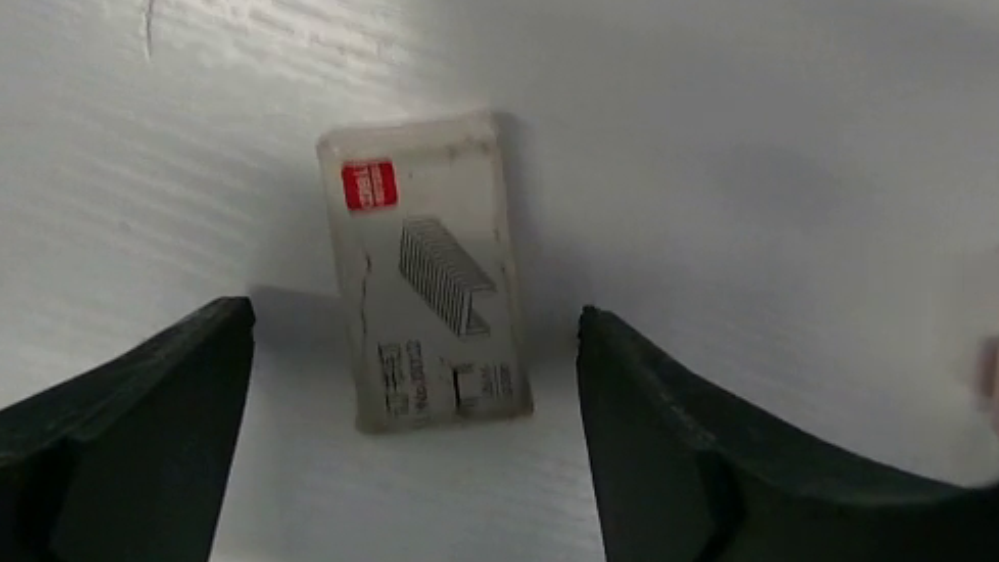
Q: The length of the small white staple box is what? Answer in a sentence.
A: I'd say 5.3 cm.
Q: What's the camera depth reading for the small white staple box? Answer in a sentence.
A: That's 13.5 cm.
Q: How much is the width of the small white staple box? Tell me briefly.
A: Looks like 3.0 cm.
